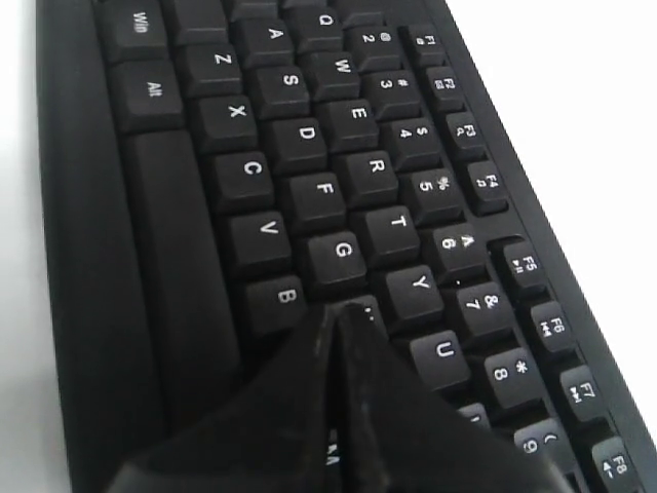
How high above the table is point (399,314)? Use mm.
about 22 mm
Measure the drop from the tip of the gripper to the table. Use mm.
about 26 mm
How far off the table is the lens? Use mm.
about 143 mm
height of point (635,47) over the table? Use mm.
about 0 mm
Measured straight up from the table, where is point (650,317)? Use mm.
about 0 mm
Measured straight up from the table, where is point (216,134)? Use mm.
about 19 mm
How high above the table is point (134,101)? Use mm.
about 17 mm
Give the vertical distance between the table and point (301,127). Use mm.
about 20 mm
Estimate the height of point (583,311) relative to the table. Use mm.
about 23 mm
